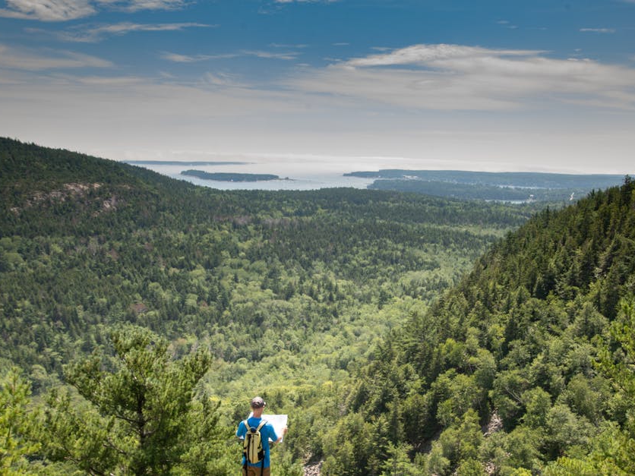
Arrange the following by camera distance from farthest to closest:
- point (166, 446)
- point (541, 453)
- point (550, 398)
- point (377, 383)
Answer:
point (377, 383) > point (550, 398) > point (541, 453) > point (166, 446)

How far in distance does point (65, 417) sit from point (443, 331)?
2658 inches

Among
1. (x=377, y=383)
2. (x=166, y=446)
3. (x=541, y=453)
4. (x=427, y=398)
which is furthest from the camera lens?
(x=377, y=383)

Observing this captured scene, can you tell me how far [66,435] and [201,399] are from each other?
5.17 meters

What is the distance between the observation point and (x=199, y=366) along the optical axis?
1677 centimetres

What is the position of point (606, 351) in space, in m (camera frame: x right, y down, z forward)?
(13.97, 5.51, 20.39)

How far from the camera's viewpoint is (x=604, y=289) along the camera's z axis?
61027 millimetres

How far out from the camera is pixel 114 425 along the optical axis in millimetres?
17885

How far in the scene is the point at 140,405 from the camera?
15173 mm

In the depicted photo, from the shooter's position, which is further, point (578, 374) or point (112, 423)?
point (578, 374)

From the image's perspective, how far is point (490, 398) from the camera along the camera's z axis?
56.6 metres

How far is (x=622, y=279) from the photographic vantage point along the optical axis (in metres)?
64.0

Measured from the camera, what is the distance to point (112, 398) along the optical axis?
14.9 metres

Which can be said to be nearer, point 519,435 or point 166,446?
point 166,446

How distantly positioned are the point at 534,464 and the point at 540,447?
4.53 meters

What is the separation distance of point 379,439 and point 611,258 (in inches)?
1946

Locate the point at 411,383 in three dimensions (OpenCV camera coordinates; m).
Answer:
(14.11, 21.99, 63.16)

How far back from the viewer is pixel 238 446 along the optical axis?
19516mm

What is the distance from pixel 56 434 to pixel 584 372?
51.0 meters

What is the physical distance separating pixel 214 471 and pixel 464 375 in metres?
50.6

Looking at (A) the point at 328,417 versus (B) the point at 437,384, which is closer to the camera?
(B) the point at 437,384

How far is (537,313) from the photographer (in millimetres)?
65840

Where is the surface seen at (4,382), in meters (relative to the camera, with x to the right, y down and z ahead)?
(-10.37, 4.77, 13.68)
